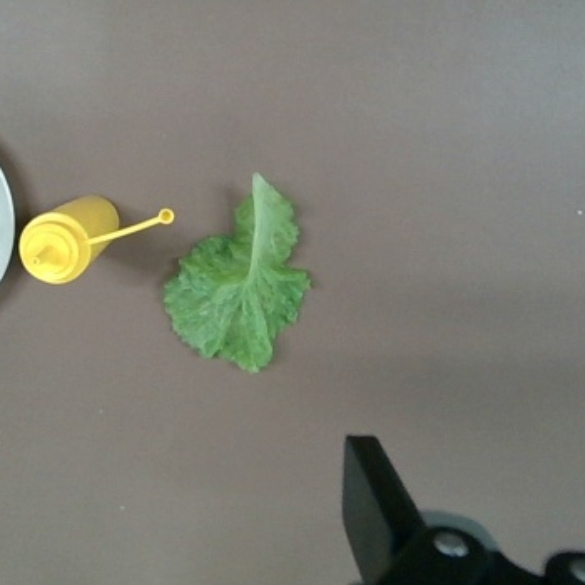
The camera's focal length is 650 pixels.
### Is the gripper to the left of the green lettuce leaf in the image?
yes

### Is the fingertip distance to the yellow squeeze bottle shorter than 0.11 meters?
no

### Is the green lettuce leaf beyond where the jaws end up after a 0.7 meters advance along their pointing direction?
no

